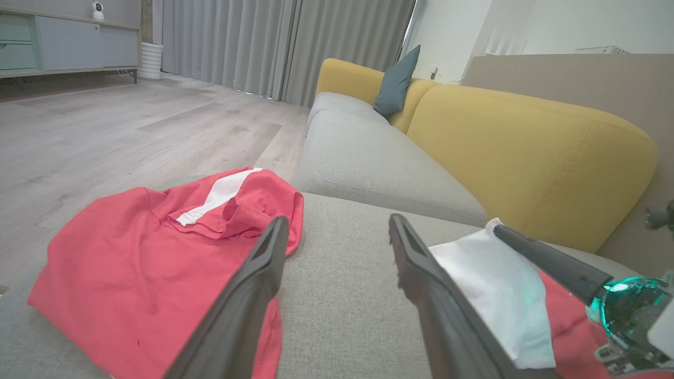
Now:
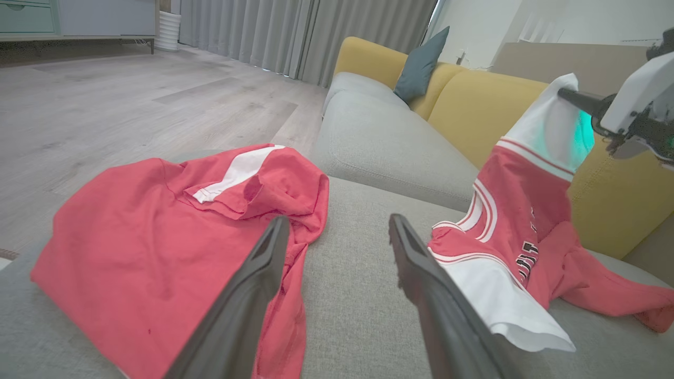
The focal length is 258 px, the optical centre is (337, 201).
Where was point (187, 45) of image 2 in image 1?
[170, 73]
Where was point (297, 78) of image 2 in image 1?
[280, 99]
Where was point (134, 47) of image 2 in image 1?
[117, 77]
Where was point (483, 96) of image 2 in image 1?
[454, 108]
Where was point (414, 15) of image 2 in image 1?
[388, 34]
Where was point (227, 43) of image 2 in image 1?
[210, 70]
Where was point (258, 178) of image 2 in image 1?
[235, 199]
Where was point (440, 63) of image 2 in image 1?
[414, 79]
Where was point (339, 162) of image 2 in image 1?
[320, 179]
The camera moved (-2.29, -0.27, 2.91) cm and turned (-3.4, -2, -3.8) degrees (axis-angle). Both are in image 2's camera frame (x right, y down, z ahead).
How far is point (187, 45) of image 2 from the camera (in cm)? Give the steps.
Same point in image 1: (170, 73)
Lens distortion: small
Corrected for the turn = (170, 73) rotated by (3.4, 2, 3.8) degrees = (187, 46)
Shift in y = 46 − 45 = 1 px, too small to triangulate
Depth by eye ≈ 326.7 cm
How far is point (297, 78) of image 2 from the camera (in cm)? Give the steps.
Same point in image 1: (280, 99)
Lens distortion: small
Corrected for the turn = (280, 99) rotated by (3.4, 2, 3.8) degrees = (296, 78)
Shift in x = 296 − 297 = -1 px, too small to triangulate
Depth by eye ≈ 344.8 cm
